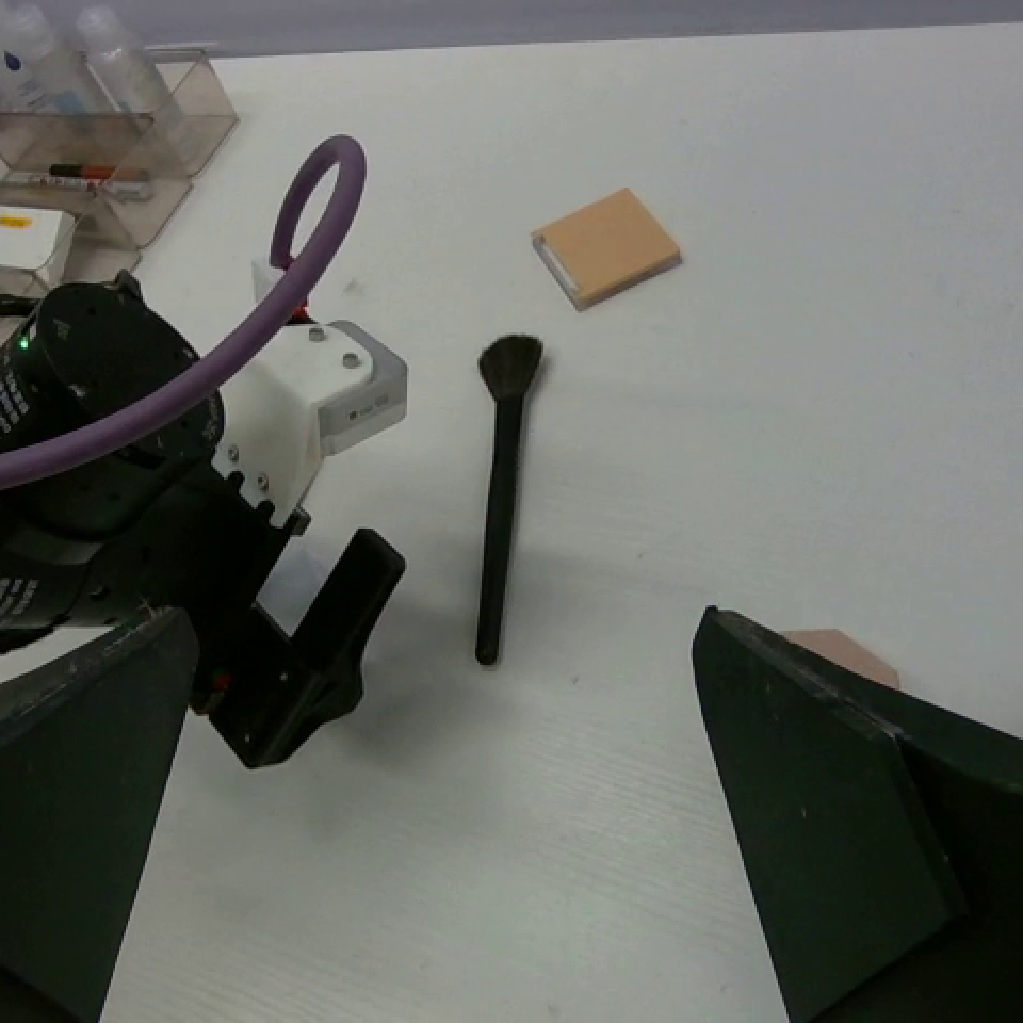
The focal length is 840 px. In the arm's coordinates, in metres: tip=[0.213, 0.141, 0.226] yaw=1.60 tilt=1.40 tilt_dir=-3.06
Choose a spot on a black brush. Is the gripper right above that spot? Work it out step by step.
Black brush: pixel (510, 363)
Going straight down, the gripper lands at: (599, 839)
Error right in the image ≈ -0.025 m
Error up in the image ≈ 0.248 m
Image right, in the arm's axes = (cos(yaw), sin(yaw)) = (cos(1.60), sin(1.60)) = (-0.029, 1.000)
Image up, in the arm's axes = (-sin(yaw), cos(yaw)) = (-1.000, -0.029)
Move = error right × image right + error up × image up = -0.025 × (-0.029, 1.000) + 0.248 × (-1.000, -0.029) = (-0.247, -0.032) m
Target = tip + move = (0.213, 0.141) + (-0.247, -0.032) = (-0.034, 0.109) m
Distance to move = √((-0.247)² + (-0.032)²) = 0.249 m
Lined up (within 0.02 m)? 0.249 ≥ 0.02, so no
